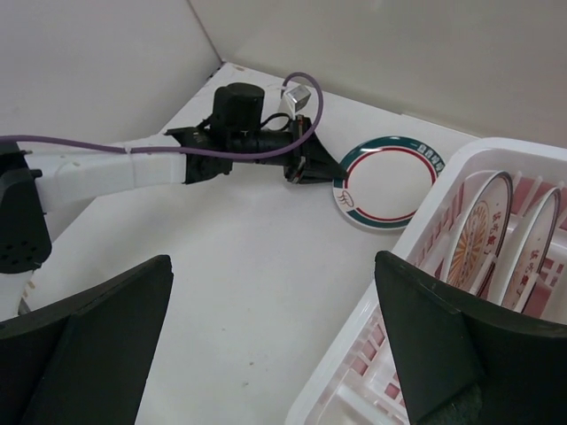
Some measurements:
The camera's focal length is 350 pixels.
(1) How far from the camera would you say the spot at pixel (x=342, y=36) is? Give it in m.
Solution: 0.586 meters.
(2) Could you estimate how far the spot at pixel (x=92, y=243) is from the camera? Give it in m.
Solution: 0.706 meters.
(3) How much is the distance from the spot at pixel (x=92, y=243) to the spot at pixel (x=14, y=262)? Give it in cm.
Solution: 32.7 centimeters.
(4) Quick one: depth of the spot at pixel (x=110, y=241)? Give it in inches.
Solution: 27.4 inches.
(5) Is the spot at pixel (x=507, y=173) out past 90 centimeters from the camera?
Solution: No.
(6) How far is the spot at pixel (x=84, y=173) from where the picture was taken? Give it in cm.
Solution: 39.8 centimeters.
